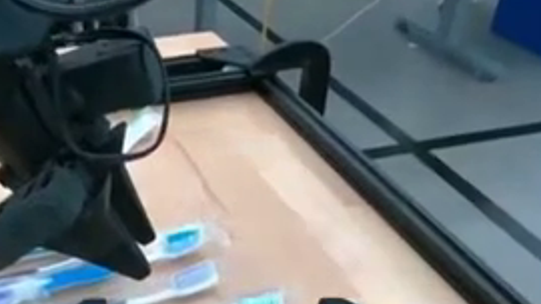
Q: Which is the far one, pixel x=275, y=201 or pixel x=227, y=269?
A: Pixel x=275, y=201
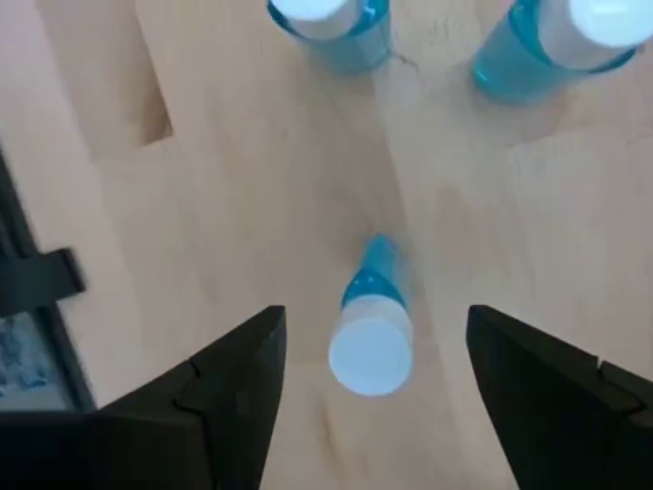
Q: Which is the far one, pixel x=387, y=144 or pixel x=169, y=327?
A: Pixel x=169, y=327
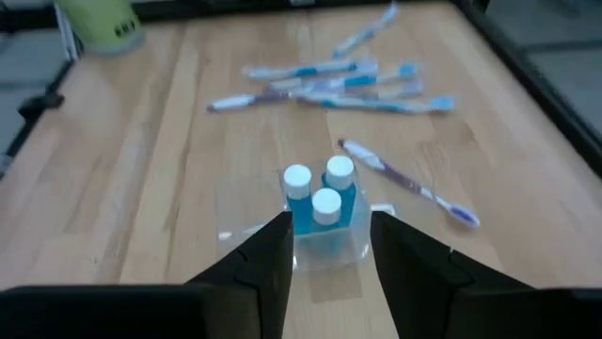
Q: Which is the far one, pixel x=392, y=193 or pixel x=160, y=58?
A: Pixel x=160, y=58
